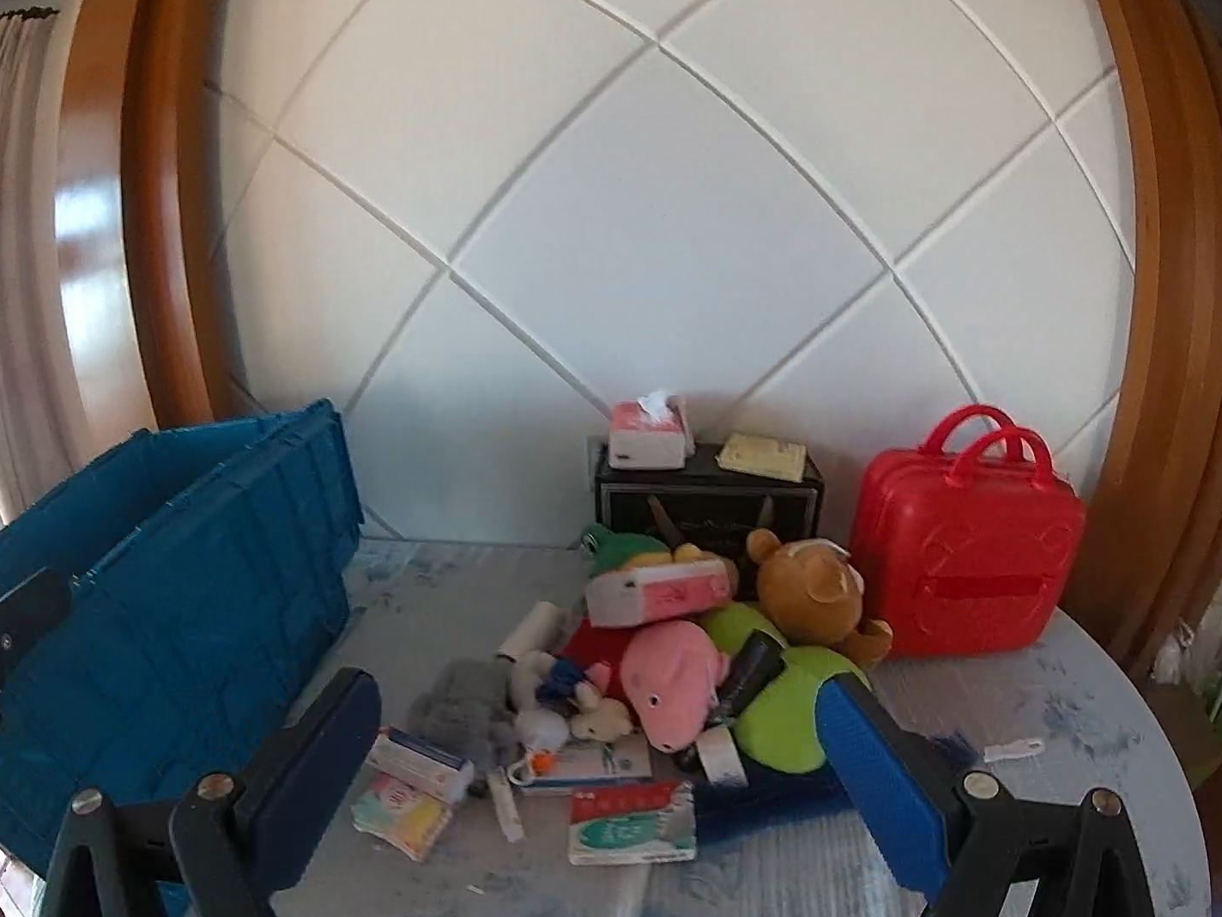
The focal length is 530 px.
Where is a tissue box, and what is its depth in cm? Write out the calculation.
Position in the image: (649, 435)
Opposite edges: (608, 431), (690, 431)
Size in pixels = 690 - 608 = 82 px
True size ≈ 9.2 cm
Depth = focal length × true size / size in pixels = 530 × 9.2 / 82 = 59.5 cm
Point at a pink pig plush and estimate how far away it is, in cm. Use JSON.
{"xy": [673, 671], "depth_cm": 42.6}
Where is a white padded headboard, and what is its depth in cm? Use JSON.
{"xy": [681, 242], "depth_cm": 57.9}
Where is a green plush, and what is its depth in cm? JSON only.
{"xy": [784, 706], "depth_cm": 41.0}
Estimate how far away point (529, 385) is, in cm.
70.4
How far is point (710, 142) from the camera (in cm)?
50.6
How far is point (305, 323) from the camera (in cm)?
69.9
